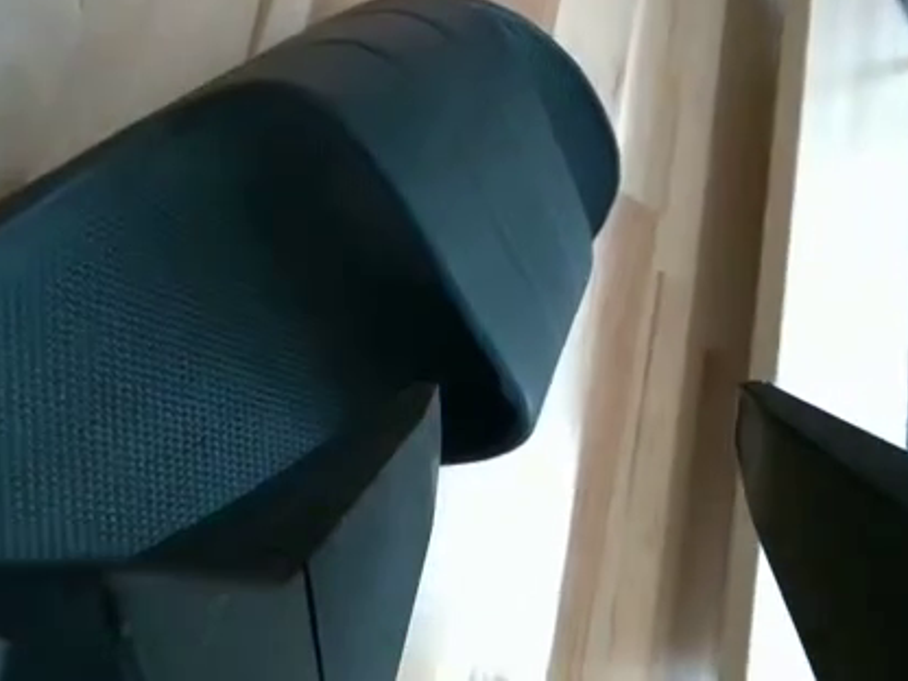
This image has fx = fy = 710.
Q: The textured sole at [105, 374], left or right of the fingertips, and how much in inches? Tell me briefly.
A: Something like 4 inches left.
Q: Please estimate how far the textured sole at [105, 374] lies ahead of the gripper tips along its pointing axis. Use inches. Answer in a sentence.
A: I'd say 1 inch.
